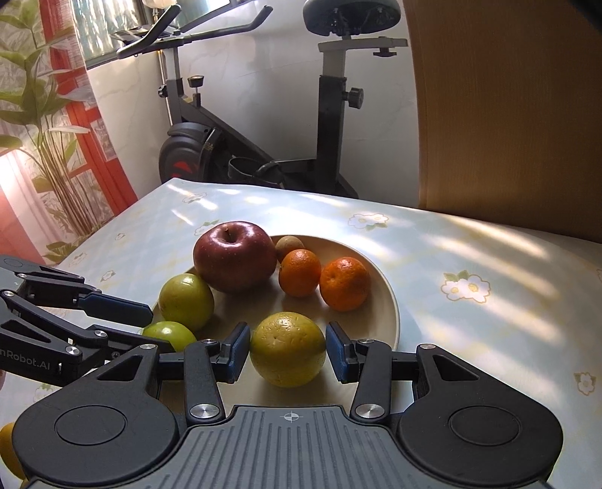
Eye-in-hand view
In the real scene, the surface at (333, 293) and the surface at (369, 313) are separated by 3.1 centimeters, point to point.
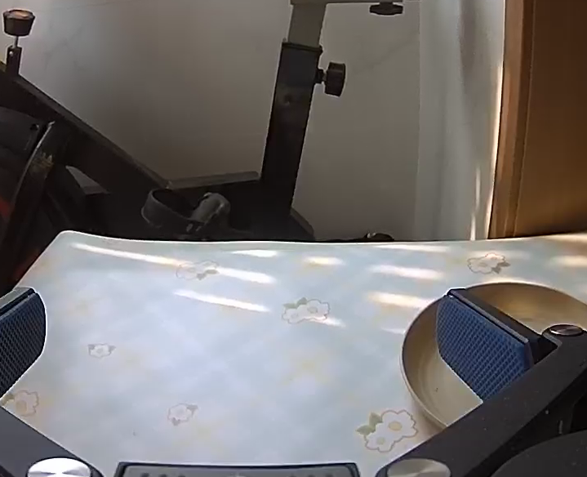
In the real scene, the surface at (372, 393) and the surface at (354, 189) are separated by 88.4 centimeters, point to point.
